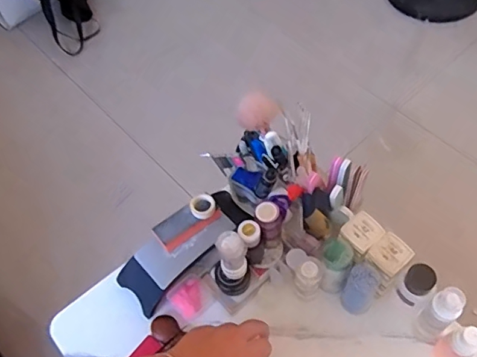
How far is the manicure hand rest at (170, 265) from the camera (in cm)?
72.2
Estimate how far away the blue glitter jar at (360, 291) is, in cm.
66.5
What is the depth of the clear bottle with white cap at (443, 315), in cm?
61.6
